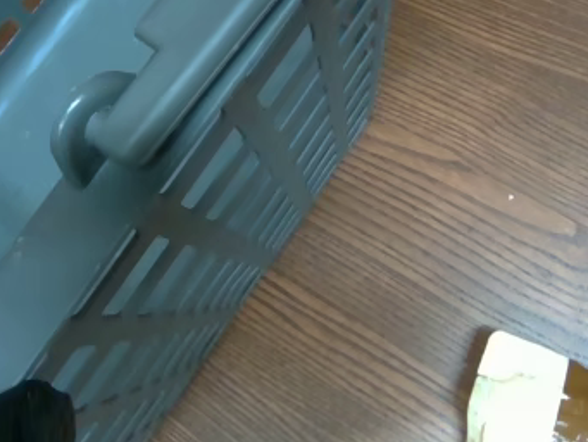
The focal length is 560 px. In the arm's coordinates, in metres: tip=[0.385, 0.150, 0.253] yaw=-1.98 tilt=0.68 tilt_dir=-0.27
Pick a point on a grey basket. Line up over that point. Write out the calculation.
Grey basket: pixel (40, 109)
Going straight down, the gripper lands at: (375, 360)
Error right in the picture ≈ -0.229 m
Error up in the picture ≈ 0.166 m
Picture right, in the arm's axes = (cos(yaw), sin(yaw)) = (cos(-1.98), sin(-1.98)) = (-0.398, -0.917)
Picture up, in the arm's axes = (-sin(yaw), cos(yaw)) = (0.917, -0.398)
Move = error right × picture right + error up × picture up = -0.229 × (-0.398, -0.917) + 0.166 × (0.917, -0.398) = (0.243, 0.144) m
New position = tip + move = (0.385, 0.150) + (0.243, 0.144) = (0.628, 0.294) m
Distance to move = √(0.243² + 0.144²) = 0.282 m
Already lined up (within 0.02 m)? 0.282 ≥ 0.02, so no
